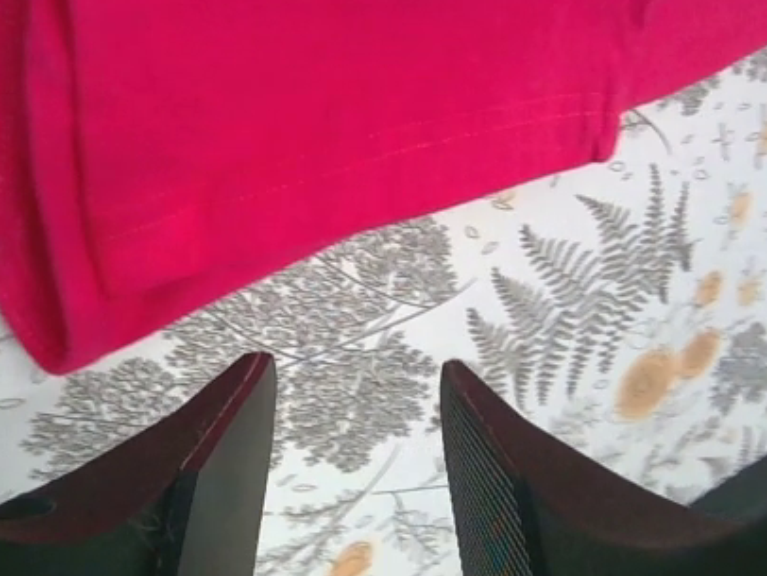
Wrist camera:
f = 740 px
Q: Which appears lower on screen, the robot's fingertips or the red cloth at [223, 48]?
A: the robot's fingertips
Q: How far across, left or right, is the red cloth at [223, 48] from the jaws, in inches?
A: 1.2 in to the left
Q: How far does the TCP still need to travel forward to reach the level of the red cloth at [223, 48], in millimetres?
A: 78 mm
